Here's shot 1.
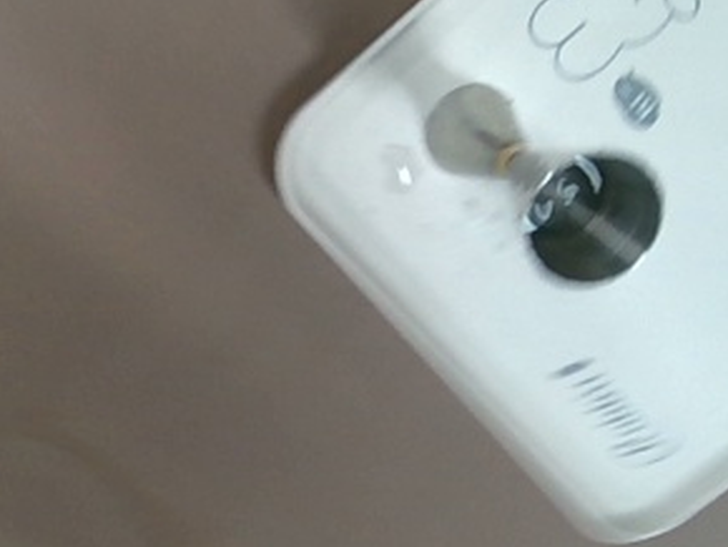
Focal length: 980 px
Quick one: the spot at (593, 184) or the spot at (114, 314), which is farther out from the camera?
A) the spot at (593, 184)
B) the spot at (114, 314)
B
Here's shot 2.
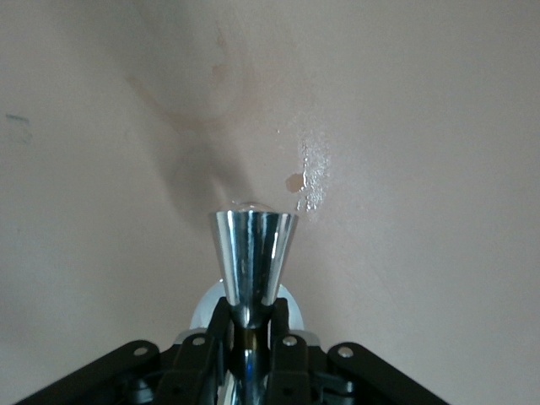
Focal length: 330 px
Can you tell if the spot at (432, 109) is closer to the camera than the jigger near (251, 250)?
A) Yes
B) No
B
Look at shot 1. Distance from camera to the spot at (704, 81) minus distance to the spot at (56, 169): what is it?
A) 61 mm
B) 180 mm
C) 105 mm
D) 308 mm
A
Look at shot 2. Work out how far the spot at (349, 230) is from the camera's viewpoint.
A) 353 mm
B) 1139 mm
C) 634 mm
A
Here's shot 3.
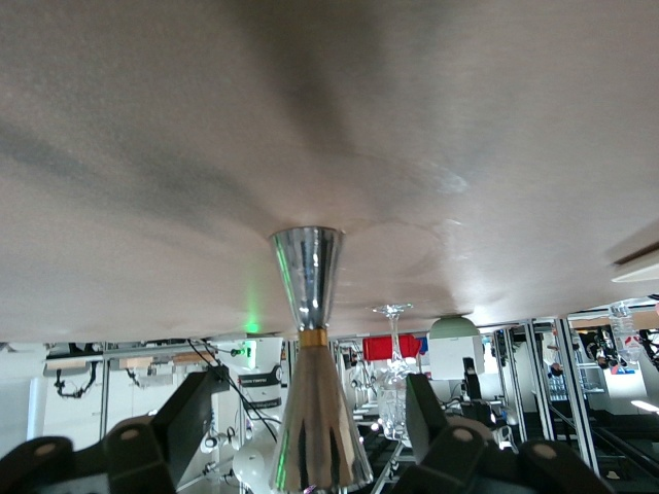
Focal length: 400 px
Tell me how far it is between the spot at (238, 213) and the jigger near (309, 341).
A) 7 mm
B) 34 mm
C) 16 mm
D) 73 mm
D
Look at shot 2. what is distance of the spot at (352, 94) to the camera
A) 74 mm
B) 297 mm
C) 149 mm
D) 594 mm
B
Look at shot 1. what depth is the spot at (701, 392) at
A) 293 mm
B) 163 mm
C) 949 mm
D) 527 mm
D
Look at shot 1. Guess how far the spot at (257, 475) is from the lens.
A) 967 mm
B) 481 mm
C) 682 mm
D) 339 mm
B
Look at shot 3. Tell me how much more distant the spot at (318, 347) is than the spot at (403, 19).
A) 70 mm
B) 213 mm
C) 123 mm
C
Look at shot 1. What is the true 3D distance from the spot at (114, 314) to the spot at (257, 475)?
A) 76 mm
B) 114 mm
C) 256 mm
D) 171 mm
B
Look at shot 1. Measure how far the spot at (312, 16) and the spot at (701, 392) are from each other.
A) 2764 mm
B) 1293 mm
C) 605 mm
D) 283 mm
D
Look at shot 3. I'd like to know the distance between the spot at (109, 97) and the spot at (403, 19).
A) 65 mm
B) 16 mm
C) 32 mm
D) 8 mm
A
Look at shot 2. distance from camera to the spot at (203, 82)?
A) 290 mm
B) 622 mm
A
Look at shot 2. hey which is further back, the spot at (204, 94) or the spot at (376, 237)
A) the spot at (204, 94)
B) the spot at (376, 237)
B
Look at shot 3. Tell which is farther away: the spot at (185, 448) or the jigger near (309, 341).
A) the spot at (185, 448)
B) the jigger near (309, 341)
B
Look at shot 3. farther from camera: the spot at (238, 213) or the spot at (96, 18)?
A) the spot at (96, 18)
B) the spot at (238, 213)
B
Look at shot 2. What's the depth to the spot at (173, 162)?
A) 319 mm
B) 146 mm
A
